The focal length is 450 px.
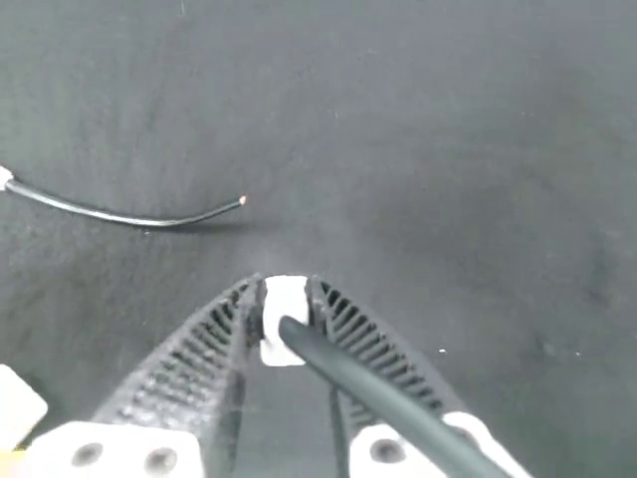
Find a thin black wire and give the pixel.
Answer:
[109,216]

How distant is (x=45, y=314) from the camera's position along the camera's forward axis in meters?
0.214

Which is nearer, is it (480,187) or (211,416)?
(211,416)

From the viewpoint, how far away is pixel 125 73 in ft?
0.781

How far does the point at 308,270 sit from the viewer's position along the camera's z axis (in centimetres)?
21.8

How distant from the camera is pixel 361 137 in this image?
0.759 ft

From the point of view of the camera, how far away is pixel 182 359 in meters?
0.094

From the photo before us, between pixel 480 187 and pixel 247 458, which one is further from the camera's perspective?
pixel 480 187

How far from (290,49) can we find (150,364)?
19.5 cm

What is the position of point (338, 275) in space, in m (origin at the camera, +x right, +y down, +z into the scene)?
(0.012, 0.021, 0.218)

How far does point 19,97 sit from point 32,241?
0.078m

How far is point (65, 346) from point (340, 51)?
20.0 cm

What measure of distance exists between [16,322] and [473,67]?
0.260m

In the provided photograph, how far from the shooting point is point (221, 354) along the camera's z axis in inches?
3.81

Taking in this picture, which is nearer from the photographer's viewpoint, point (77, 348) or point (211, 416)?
point (211, 416)

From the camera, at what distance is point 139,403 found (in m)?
0.083

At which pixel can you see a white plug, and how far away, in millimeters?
[282,300], 122 millimeters

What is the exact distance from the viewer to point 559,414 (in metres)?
0.207

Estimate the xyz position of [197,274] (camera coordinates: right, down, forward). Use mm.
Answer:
(-56, 20, 218)

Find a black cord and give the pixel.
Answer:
(379, 393)
